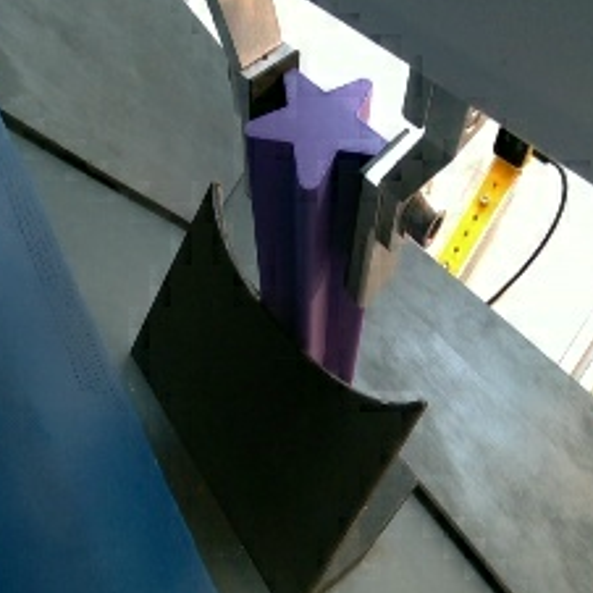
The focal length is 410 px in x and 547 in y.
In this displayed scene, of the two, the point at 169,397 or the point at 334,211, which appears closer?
the point at 334,211

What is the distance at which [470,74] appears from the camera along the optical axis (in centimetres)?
6.9

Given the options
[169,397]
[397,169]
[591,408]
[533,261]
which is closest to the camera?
[397,169]

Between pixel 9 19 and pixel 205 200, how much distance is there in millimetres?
246

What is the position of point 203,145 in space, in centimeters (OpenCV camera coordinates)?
(-11.2, -13.6, 49.4)

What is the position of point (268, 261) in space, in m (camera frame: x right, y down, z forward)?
(-0.010, -0.009, 0.143)

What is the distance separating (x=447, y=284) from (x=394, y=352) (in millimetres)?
111

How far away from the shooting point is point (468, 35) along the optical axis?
66mm

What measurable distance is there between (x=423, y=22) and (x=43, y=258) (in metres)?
0.086

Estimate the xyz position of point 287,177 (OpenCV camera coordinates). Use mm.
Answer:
(-3, -27, 124)

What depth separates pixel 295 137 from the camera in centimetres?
12.0

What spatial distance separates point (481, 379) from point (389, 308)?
0.105 meters

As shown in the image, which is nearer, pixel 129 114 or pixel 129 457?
pixel 129 457

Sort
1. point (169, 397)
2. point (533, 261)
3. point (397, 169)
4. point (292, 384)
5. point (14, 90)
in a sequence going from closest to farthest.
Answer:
point (397, 169) < point (292, 384) < point (169, 397) < point (14, 90) < point (533, 261)

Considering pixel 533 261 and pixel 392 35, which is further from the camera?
pixel 533 261

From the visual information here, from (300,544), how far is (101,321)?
127mm

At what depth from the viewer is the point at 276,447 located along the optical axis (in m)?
0.154

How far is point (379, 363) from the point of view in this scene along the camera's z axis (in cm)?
40.3

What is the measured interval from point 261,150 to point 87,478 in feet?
0.282

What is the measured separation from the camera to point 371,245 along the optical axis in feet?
0.374

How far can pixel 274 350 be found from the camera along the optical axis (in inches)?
6.32

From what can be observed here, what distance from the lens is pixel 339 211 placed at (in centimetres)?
12.5

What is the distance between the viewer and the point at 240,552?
0.150 metres
